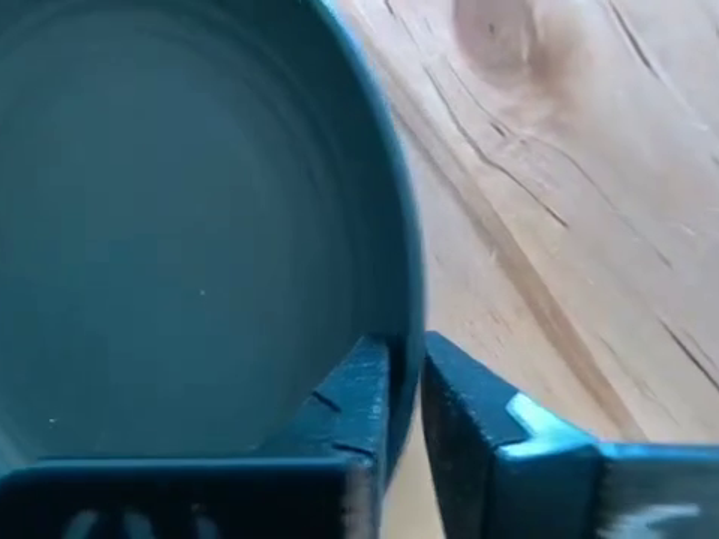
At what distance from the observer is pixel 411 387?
0.106 metres

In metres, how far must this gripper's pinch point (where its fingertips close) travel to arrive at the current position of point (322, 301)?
0.028

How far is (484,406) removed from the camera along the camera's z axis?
0.070 meters

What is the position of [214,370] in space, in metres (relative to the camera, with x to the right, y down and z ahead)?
(-0.041, 0.028, 0.137)

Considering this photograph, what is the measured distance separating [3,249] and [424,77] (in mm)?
141

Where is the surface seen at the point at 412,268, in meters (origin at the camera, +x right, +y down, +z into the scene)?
(0.012, 0.000, 0.113)

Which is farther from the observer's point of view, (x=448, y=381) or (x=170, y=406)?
(x=170, y=406)

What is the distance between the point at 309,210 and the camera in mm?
126

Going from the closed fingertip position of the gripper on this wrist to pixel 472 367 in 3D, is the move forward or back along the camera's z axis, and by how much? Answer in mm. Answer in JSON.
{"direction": "back", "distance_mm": 25}

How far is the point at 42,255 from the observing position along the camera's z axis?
15.1cm

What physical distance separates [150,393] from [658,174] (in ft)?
0.472

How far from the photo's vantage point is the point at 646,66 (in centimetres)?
10.2

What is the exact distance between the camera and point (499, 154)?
113 mm

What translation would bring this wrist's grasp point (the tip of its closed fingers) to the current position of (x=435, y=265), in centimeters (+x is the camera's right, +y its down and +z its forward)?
(0.8, -2.0, 1.1)

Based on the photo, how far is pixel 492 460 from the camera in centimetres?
6.1

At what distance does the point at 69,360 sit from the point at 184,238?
0.058m

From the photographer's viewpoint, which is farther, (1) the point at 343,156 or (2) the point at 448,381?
(1) the point at 343,156

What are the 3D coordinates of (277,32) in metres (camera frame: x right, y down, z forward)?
(-0.020, -0.058, 0.119)

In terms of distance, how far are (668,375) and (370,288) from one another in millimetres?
69

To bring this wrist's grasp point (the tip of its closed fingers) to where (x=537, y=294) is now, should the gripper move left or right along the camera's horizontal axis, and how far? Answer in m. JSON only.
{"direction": "right", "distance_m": 0.031}

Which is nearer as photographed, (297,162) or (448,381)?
(448,381)

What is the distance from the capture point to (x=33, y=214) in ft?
0.494

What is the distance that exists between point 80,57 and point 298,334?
0.332 feet

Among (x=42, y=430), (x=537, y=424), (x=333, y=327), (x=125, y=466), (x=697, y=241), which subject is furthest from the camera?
(x=42, y=430)

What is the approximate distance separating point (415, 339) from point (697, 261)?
2.43 inches

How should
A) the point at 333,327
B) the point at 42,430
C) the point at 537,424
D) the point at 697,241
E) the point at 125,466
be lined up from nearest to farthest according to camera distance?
the point at 125,466 < the point at 537,424 < the point at 697,241 < the point at 333,327 < the point at 42,430

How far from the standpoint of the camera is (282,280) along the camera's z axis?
0.426 ft
